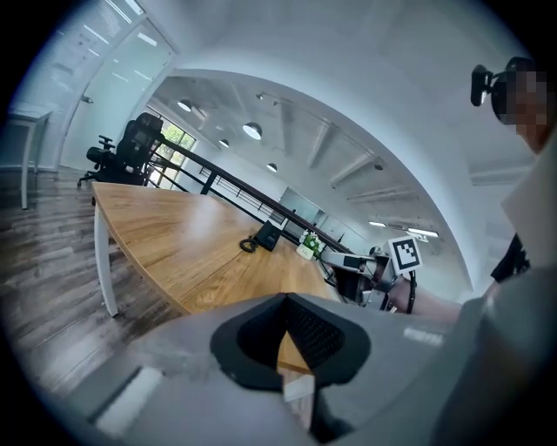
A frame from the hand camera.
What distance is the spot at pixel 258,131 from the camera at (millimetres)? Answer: That's 2632mm.
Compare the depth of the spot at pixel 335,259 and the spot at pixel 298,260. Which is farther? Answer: The spot at pixel 298,260, I'd say.
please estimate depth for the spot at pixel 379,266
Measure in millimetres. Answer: Approximately 203mm.
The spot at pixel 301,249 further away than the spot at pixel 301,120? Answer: Nope
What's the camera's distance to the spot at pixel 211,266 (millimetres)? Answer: I'd estimate 328mm.
